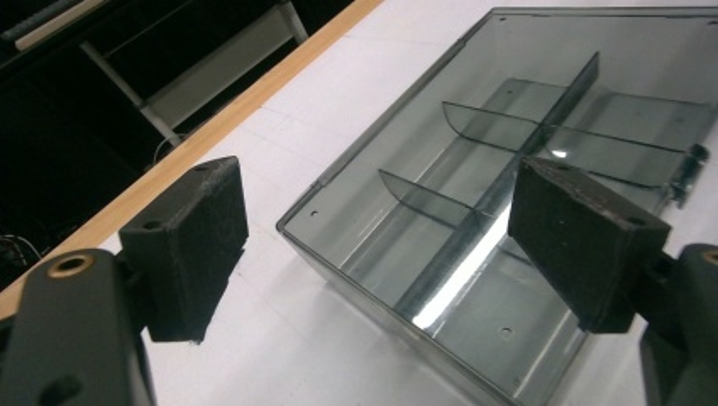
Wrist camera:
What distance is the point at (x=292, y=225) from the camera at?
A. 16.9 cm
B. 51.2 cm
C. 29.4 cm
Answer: A
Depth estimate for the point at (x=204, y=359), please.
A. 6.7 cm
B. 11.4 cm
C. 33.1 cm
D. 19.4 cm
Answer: D
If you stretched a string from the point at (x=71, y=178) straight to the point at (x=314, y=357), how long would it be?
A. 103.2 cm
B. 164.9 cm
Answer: B
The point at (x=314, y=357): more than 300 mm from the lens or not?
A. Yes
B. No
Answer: B
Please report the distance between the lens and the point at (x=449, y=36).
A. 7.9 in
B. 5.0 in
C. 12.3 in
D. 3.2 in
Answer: C
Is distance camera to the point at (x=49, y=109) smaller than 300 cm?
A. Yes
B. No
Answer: A
